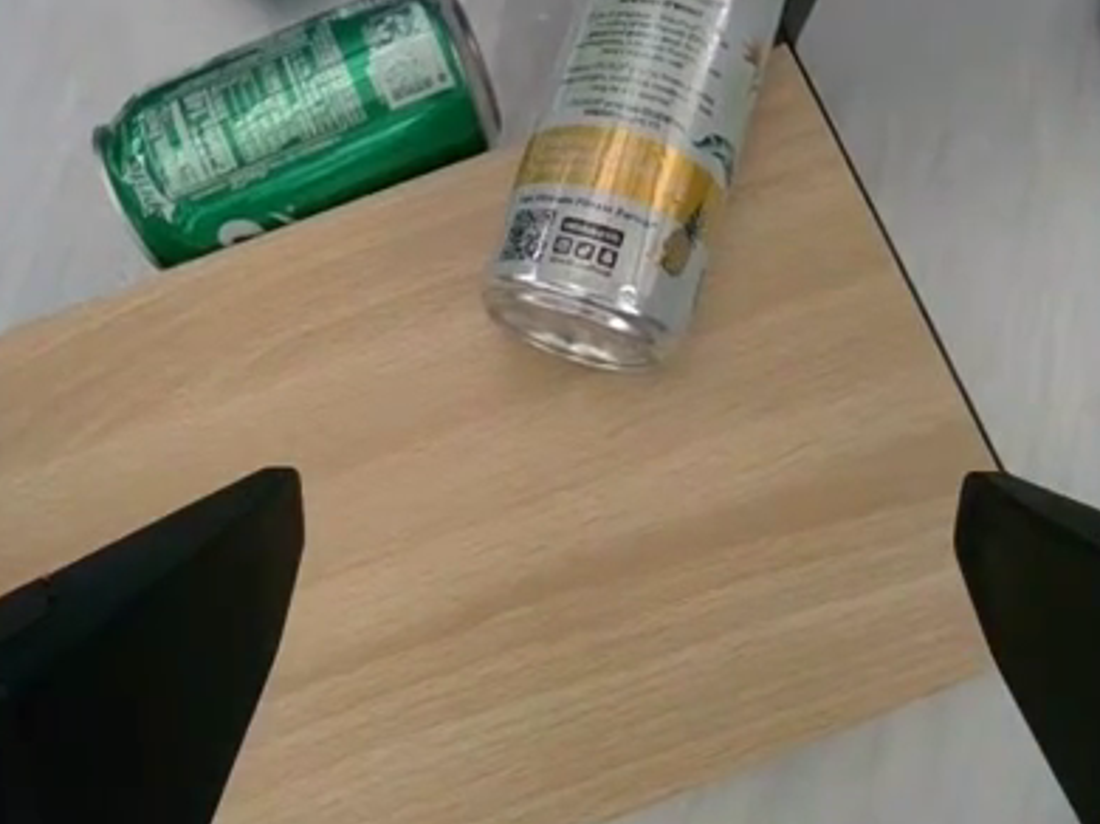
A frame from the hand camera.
<question>To set a cup at the far right of the pair in the image, next to which object should it go, the green can at (x=297, y=117) or the slim white can at (x=638, y=108)?
A. the slim white can
B. the green can</question>
<answer>A</answer>
<question>Which way should the wrist shift in the image, right or left, to go from hovering above the slim white can at (x=638, y=108) to hovering above the green can at (x=297, y=117)?
A. right
B. left</question>
<answer>B</answer>
